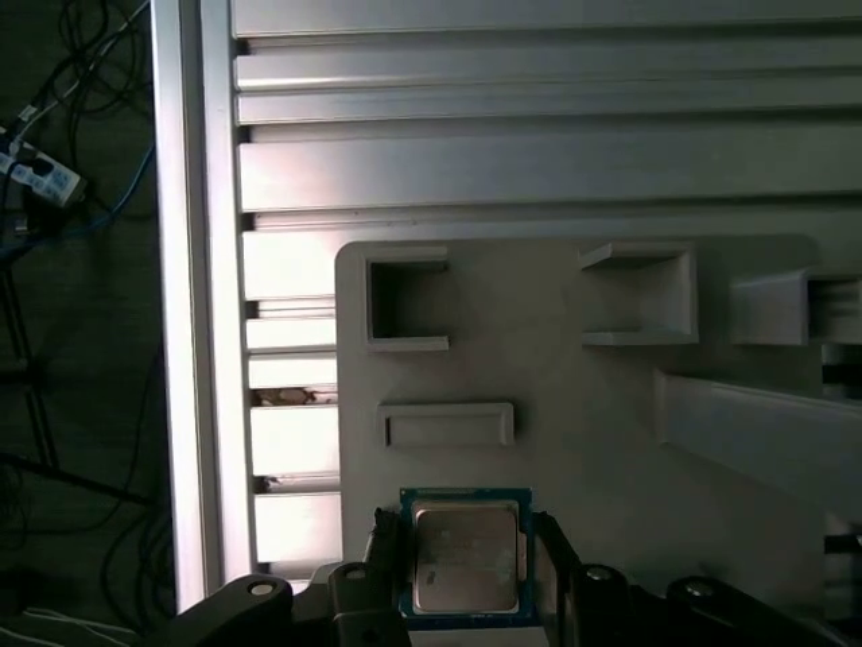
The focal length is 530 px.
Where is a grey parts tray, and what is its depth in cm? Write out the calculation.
Pixel: (519, 310)
Edge pixels: (577, 240), (581, 552)
Apparent size = sqrt((581 - 577)^2 + (552 - 240)^2) = 312 px
Actual size ≈ 14.0 cm
Distance from the camera = focal length * actual size / apparent size = 530 * 14.0 / 312 = 23.8 cm
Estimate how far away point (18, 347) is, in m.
1.05
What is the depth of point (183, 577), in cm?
23.9
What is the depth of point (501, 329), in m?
0.23
